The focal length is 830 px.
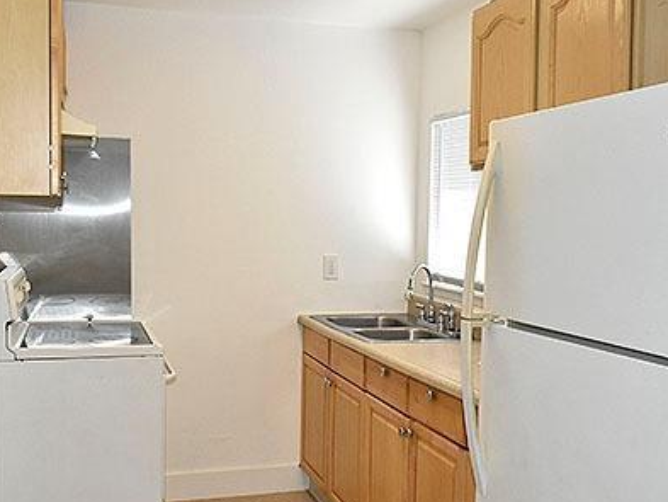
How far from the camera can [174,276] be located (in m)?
4.09

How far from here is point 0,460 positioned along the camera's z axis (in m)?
3.13

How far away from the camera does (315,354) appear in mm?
4095

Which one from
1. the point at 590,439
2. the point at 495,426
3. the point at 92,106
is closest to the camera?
the point at 590,439

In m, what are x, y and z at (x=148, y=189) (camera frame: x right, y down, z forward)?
(-0.90, -0.30, 4.04)

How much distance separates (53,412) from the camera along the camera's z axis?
3.18 meters

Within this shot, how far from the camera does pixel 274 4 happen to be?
3.89 m

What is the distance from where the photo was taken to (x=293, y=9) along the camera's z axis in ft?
13.1

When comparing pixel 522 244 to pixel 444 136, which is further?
pixel 444 136

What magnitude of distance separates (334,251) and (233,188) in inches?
24.3

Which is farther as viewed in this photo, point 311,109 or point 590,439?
point 311,109

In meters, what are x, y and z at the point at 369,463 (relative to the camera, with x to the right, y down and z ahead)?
(0.14, 0.86, 3.36)

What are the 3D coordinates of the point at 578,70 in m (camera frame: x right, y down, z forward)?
(0.71, -0.53, 2.46)

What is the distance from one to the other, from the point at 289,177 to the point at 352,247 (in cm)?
49

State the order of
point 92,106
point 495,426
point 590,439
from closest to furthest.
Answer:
point 590,439 < point 495,426 < point 92,106

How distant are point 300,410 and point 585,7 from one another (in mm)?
2595

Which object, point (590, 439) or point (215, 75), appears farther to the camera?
point (215, 75)

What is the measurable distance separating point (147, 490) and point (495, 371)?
5.92 ft

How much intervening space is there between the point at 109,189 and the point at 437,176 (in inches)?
64.4

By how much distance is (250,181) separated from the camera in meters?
4.19

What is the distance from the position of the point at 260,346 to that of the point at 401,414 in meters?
1.35

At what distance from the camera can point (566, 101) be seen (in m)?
2.52

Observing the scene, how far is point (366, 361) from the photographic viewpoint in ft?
11.2
